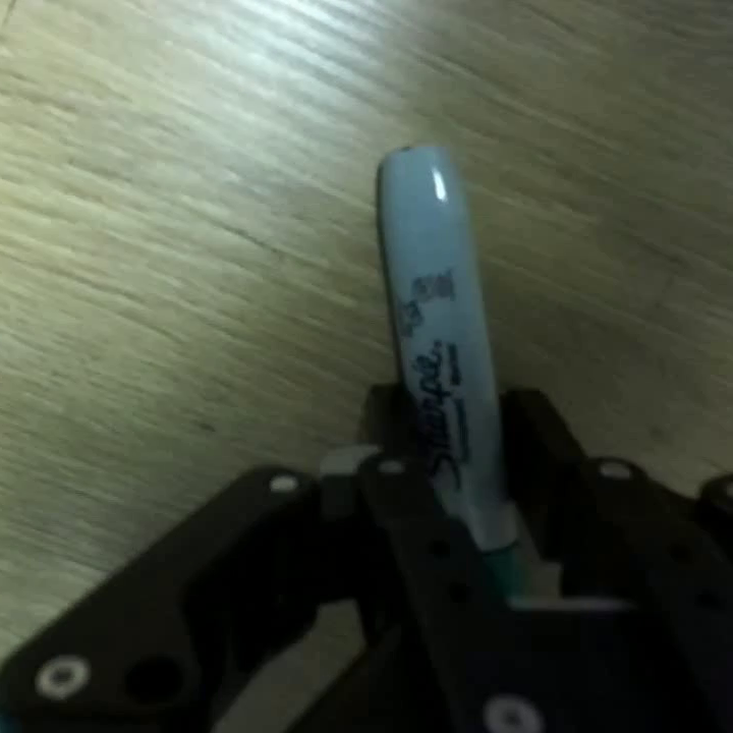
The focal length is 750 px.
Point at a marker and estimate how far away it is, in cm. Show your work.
Location: (446, 336)
Opposite edges: (400, 382), (493, 367)
Size in pixels = √((493 - 400)² + (382 - 367)²) = 94 px
Physical size ≈ 2.1 cm
Distance = focal length × physical size / size in pixels = 750 × 2.1 / 94 = 16.8 cm
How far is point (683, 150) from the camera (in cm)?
16.7
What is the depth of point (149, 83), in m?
0.159
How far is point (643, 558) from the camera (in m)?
0.103
